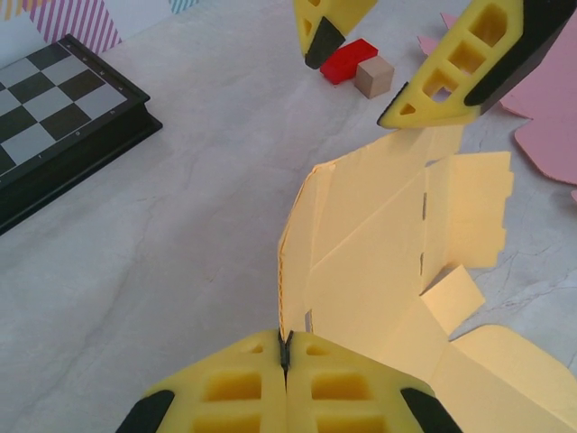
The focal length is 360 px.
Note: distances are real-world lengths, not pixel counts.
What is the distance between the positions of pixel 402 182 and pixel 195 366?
144mm

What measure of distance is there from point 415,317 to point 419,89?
0.575 ft

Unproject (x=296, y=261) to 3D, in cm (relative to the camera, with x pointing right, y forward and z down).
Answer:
(0.4, 10.6, 1.3)

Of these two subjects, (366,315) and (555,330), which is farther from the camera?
(555,330)

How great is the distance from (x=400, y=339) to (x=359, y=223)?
134 millimetres

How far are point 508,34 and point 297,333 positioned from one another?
11.0 cm

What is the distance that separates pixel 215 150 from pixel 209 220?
0.09 meters

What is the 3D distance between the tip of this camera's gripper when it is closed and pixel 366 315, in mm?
100

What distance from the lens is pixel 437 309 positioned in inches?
10.34

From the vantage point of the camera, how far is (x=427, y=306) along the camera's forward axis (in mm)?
260

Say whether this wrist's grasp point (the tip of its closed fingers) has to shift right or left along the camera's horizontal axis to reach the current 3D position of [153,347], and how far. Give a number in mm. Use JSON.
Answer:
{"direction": "left", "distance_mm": 101}

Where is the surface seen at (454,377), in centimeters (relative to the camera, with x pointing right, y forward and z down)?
(11.8, 24.2, 11.0)

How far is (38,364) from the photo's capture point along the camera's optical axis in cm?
27.0

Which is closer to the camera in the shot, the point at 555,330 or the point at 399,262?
the point at 399,262

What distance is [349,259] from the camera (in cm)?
14.7

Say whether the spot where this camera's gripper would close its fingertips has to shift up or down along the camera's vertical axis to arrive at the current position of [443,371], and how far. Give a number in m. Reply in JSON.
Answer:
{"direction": "down", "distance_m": 0.072}

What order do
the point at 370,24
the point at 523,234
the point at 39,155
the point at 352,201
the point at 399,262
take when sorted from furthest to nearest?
the point at 370,24
the point at 39,155
the point at 523,234
the point at 399,262
the point at 352,201

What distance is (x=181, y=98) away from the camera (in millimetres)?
424

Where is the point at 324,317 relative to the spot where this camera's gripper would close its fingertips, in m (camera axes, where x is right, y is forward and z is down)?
(0.015, 0.045, 0.004)

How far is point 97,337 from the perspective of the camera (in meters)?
0.28

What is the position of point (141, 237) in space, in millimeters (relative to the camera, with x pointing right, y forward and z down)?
(-130, 325, 18)

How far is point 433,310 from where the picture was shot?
26.1 cm

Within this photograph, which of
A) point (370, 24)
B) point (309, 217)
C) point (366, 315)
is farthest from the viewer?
point (370, 24)

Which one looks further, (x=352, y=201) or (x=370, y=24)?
(x=370, y=24)

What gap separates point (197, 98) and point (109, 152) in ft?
0.40

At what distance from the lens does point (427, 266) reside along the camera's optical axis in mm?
259

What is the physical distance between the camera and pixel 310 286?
121mm
